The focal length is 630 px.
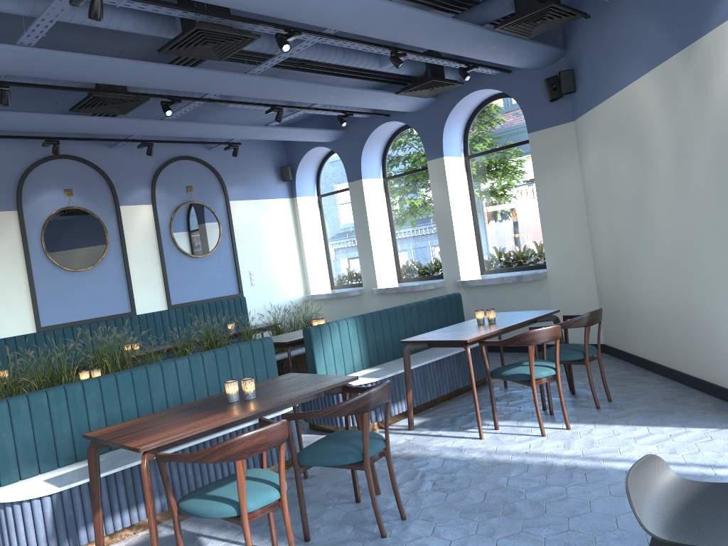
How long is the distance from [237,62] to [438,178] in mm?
3149

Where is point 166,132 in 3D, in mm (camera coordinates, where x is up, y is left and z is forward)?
(1754, 2465, 7877)

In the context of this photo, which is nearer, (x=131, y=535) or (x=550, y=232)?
(x=131, y=535)

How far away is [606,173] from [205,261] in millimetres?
5873

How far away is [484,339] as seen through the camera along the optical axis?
17.0ft

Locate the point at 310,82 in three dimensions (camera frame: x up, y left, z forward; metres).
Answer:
(2.09, 0.59, 6.92)

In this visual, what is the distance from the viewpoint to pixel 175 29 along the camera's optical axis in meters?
5.32

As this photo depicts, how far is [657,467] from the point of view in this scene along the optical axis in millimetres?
1699

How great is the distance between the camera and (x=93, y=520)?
3.42 meters

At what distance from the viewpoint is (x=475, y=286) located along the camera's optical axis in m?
8.43

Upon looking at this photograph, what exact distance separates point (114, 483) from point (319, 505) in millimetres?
1238

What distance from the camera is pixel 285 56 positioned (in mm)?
6003

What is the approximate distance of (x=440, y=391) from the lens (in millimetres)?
5978

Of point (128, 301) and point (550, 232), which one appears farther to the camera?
point (128, 301)

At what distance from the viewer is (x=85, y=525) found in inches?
144

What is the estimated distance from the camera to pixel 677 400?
5.01 metres

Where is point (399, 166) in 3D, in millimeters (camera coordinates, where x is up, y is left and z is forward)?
(1659, -546, 9775)

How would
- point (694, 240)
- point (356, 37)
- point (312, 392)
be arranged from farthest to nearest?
point (356, 37), point (694, 240), point (312, 392)

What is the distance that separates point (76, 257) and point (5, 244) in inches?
33.2

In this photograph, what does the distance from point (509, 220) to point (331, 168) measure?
3599 mm

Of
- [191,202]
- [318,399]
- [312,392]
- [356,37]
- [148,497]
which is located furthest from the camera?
[191,202]

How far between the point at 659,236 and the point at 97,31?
17.7 feet

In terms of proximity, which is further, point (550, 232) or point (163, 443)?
point (550, 232)
